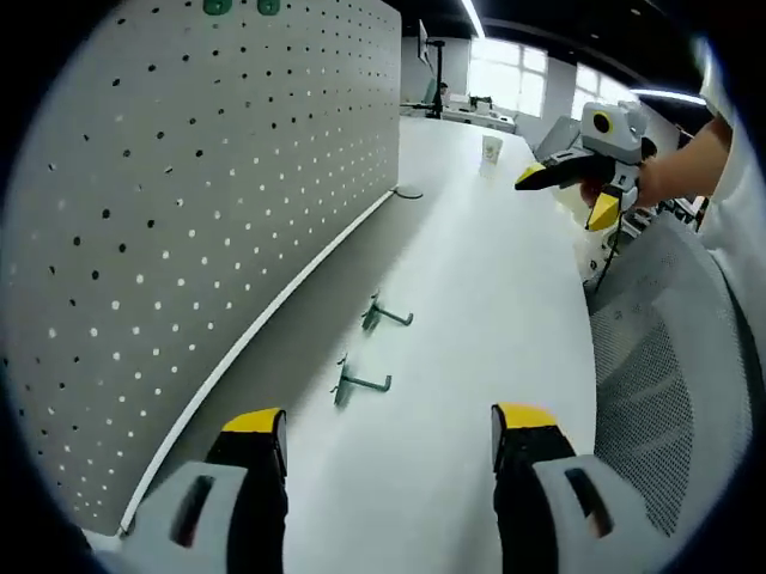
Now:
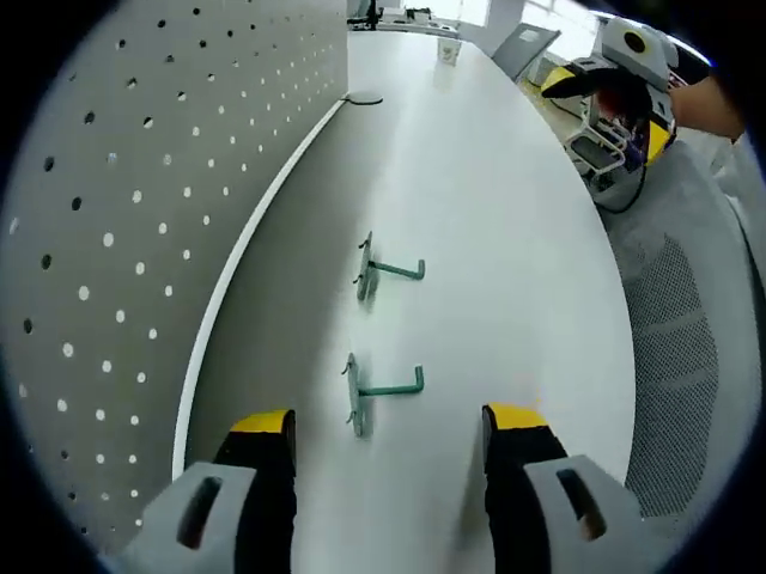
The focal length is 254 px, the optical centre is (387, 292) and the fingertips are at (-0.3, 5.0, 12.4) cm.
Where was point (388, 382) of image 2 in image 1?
[366, 378]
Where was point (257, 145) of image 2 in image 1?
[300, 221]
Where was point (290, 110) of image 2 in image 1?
[335, 186]
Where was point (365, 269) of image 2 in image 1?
[371, 311]
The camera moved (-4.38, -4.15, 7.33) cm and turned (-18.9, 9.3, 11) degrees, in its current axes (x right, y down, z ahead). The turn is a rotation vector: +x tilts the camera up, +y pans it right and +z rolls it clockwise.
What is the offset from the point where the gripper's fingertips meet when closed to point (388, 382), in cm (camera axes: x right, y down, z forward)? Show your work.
Match in image 1: (366, 378)
Lens distortion: small
Without the rotation = (366, 378) rotated by (18.9, -9.3, -11) degrees = (334, 299)
Disparity in y = 299 - 382 = -83 px
Pixels from centre = 299 - 292 = 7 px
Depth = (focal length * move down - pixels from centre * move ahead) / disparity = (254 * (-4.15) - 7 * 7.33) / (-83) = (-1054.1 - 51.31) / (-83) = -1105.41 / (-83) = 13.3 cm
Right of the camera: about 0.1 cm
Down from the camera: about 4.9 cm
Offset = (right, down, depth) - fingertips = (0.1, 4.9, 13.3) - (-0.3, 5.0, 12.4) = (0.4, -0.1, 0.9) cm
Is that point where the fingertips would close? maybe
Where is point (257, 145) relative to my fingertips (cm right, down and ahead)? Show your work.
Match in image 1: (300, 221)
Lens distortion: too large to triangulate
Depth: about 15.4 cm
Right of the camera: about -10.1 cm
Down from the camera: about -11.5 cm
Offset = (right, down, depth) - fingertips = (-10.1, -11.5, 15.4) - (-0.3, 5.0, 12.4) = (-9.8, -16.5, 3.0) cm
Is that point where the fingertips would close? no
